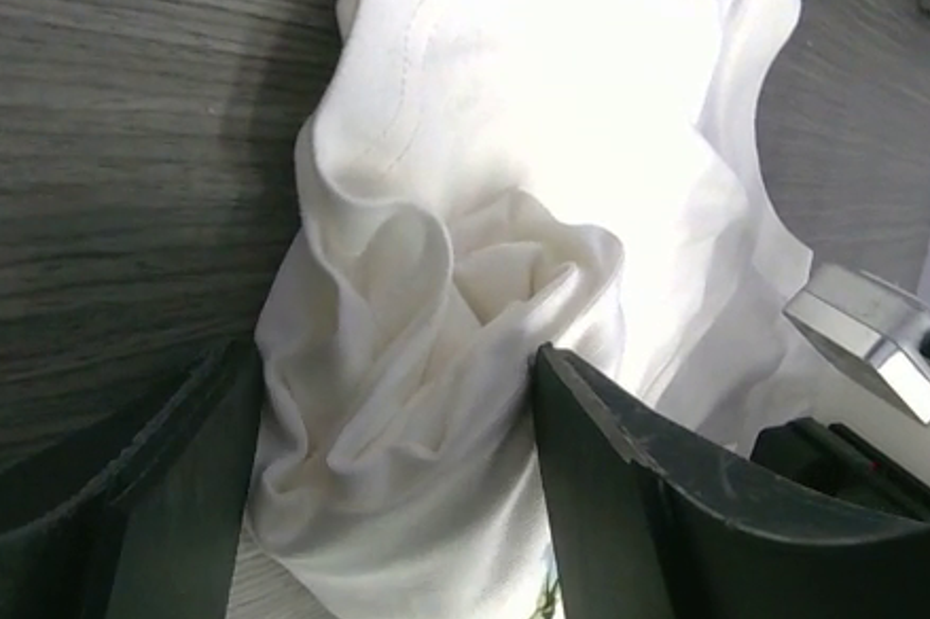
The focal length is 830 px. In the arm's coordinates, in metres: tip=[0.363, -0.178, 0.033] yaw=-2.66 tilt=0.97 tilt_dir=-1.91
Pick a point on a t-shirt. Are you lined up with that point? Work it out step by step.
T-shirt: at (534, 64)
Going straight down, the gripper lands at: (390, 360)
Offset right in the image ~ 0.052 m
Offset up in the image ~ 0.050 m
Image right, in the arm's axes = (cos(yaw), sin(yaw)) = (cos(-2.66), sin(-2.66)) = (-0.886, -0.463)
Image up, in the arm's axes = (-sin(yaw), cos(yaw)) = (0.463, -0.886)
Move = offset right * image right + offset up * image up = 0.052 * (-0.886, -0.463) + 0.050 * (0.463, -0.886) = (-0.023, -0.068) m
Target = tip + move = (0.363, -0.178) + (-0.023, -0.068) = (0.340, -0.246) m
Length of the move = sqrt((-0.023)**2 + (-0.068)**2) = 0.072 m
Lined up (within 0.02 m)? 0.072 >= 0.02, so no
